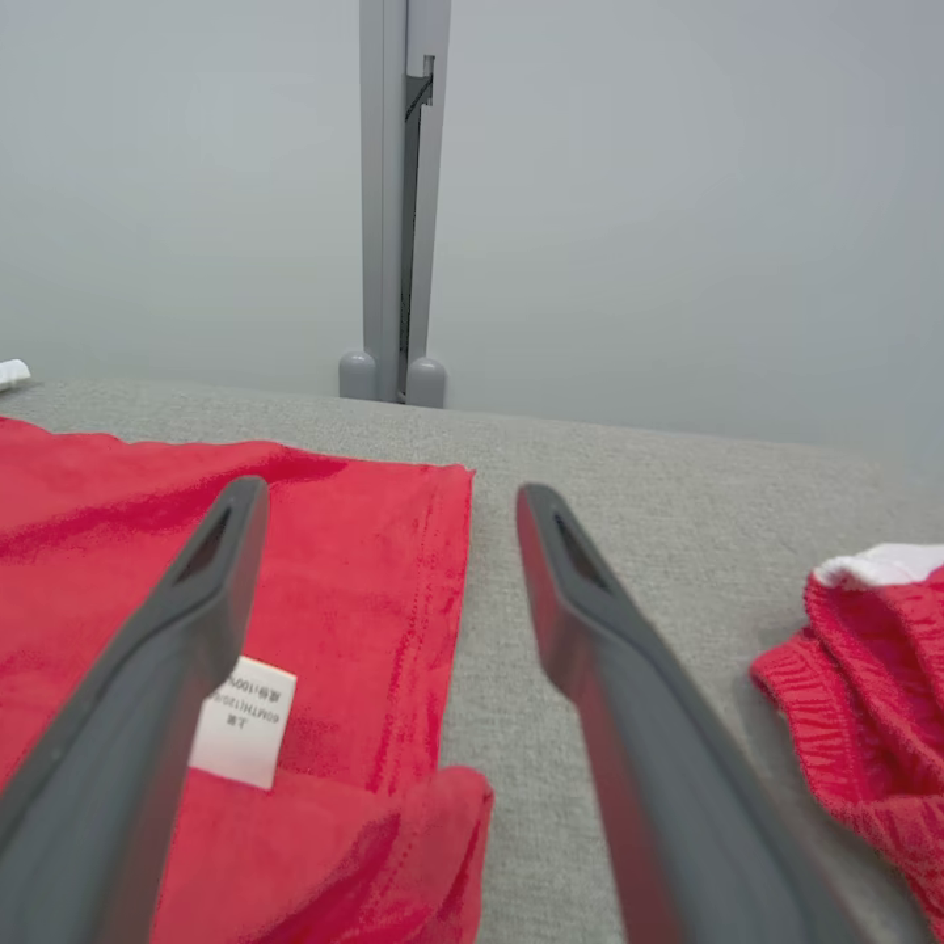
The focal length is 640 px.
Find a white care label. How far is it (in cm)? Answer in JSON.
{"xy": [247, 709], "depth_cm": 16.2}
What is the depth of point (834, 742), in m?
0.171
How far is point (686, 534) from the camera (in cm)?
27.0
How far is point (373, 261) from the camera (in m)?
0.595
